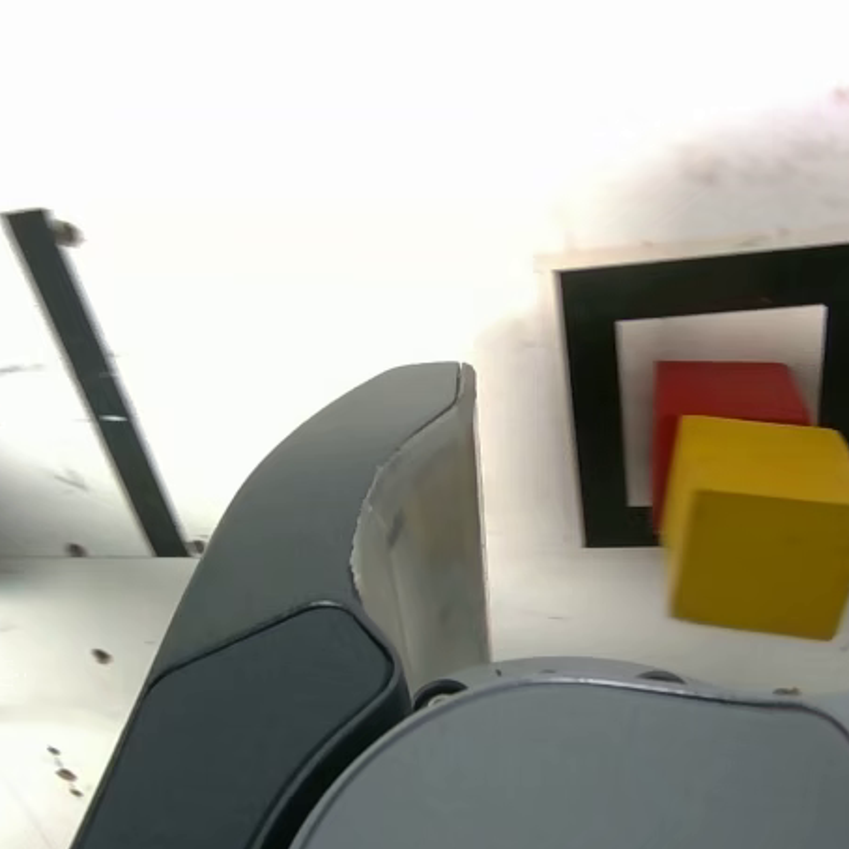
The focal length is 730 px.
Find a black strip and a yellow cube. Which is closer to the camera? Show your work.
Black strip: at (30, 230), depth: about 25.5 cm
Yellow cube: at (769, 503), depth: about 16.4 cm
Depths: 16.4 < 25.5
Answer: yellow cube
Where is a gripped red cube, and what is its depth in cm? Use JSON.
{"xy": [758, 391], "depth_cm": 21.2}
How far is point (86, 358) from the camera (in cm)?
27.7
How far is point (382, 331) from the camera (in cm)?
24.9
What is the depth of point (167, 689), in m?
0.068
